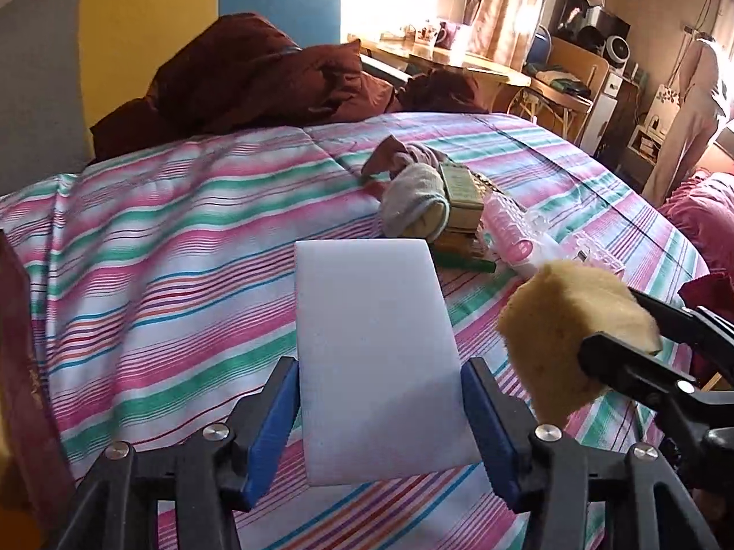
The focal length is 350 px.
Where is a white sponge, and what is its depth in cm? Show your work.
Position in the image: (377, 362)
Opposite edges: (299, 365), (457, 350)
Span in pixels = sqrt((457 - 299)^2 + (365 - 350)^2) = 159 px
Real span: about 5.6 cm
Depth = focal length * real span / span in pixels = 350 * 5.6 / 159 = 12.3 cm
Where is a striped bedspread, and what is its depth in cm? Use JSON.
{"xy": [159, 236], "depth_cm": 24.4}
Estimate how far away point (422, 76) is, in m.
0.608
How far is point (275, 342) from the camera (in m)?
0.206
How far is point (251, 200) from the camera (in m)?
0.306
